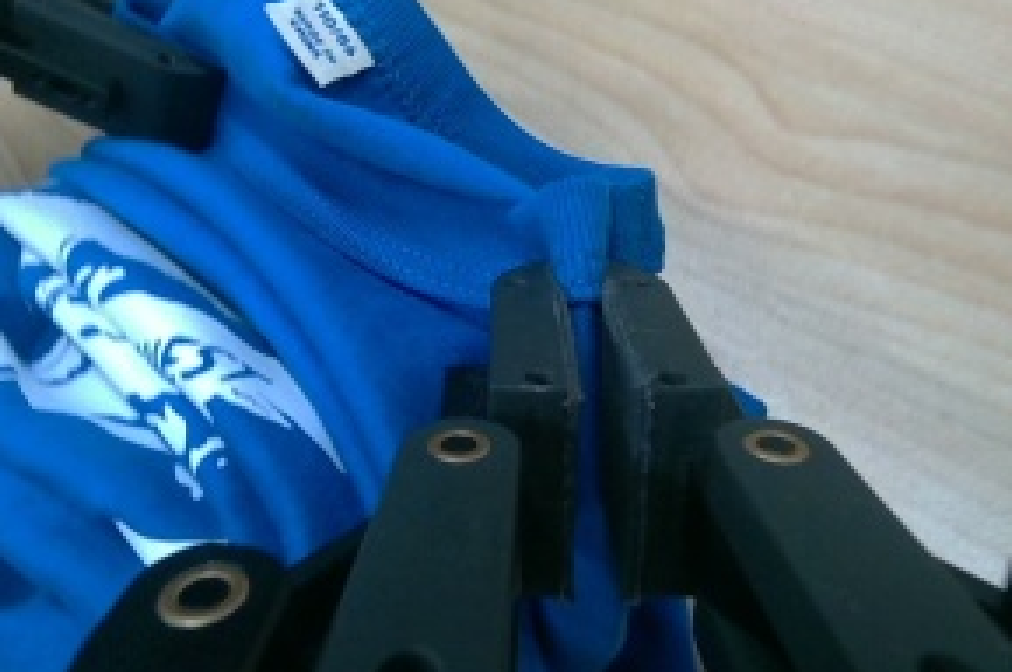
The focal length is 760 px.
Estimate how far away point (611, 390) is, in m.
0.09
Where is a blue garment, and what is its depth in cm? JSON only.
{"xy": [348, 190], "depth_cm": 12.5}
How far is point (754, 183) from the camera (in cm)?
16.2
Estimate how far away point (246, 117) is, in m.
0.15
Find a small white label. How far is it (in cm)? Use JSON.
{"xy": [316, 36], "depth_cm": 12.4}
